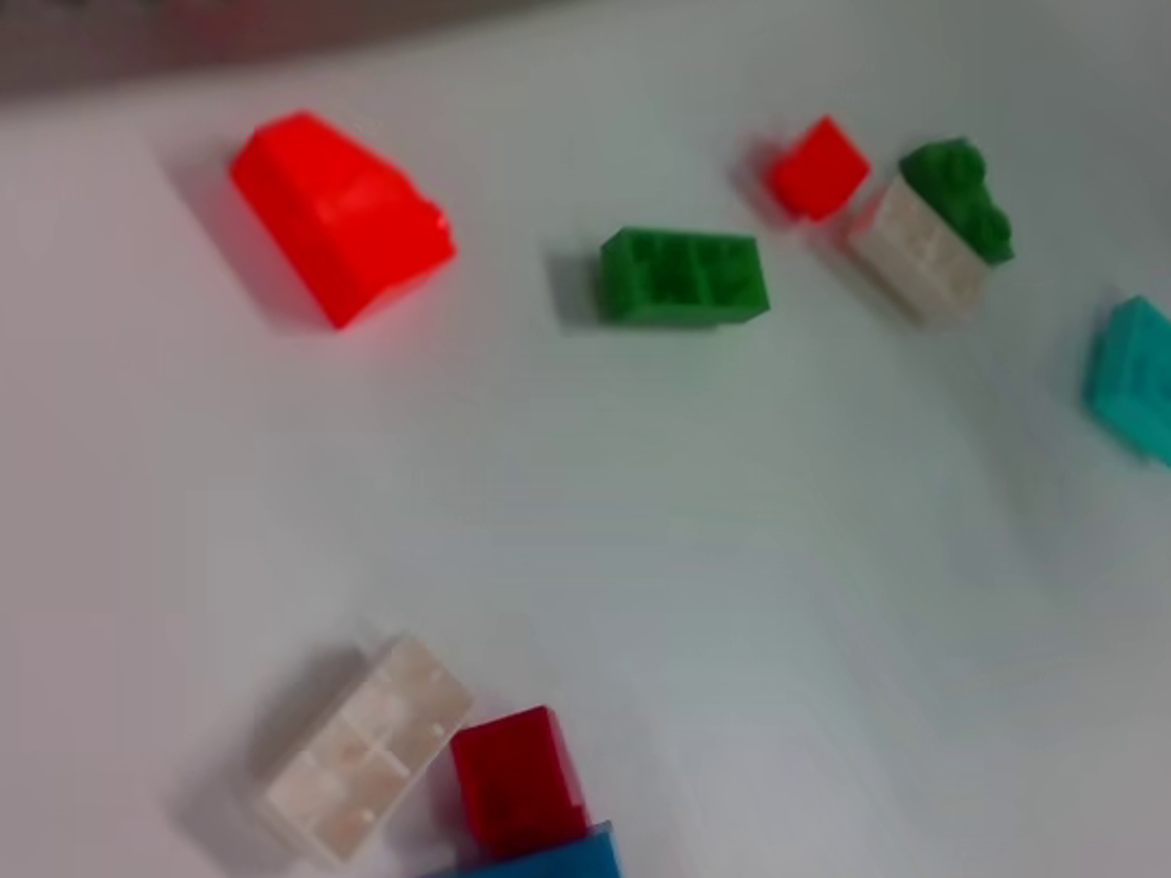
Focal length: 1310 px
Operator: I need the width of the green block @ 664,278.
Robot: 1.8 centimetres
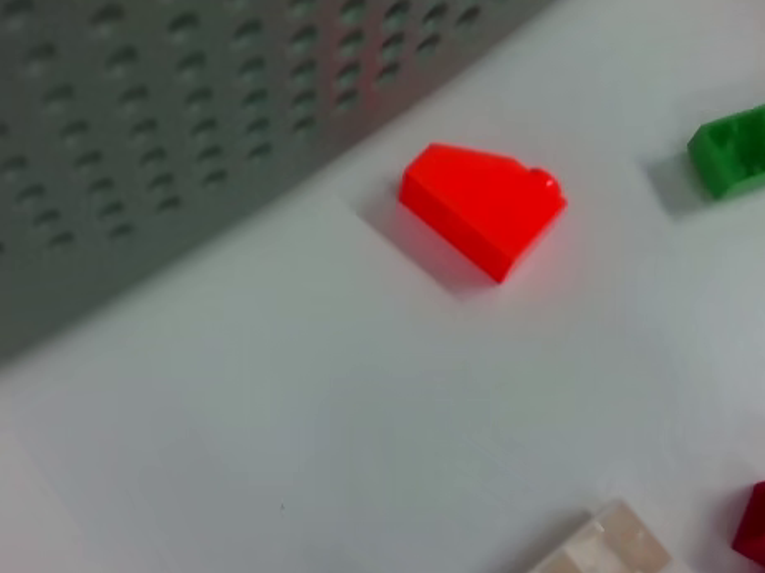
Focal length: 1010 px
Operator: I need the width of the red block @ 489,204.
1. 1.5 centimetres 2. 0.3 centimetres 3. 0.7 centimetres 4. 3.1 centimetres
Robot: 4.
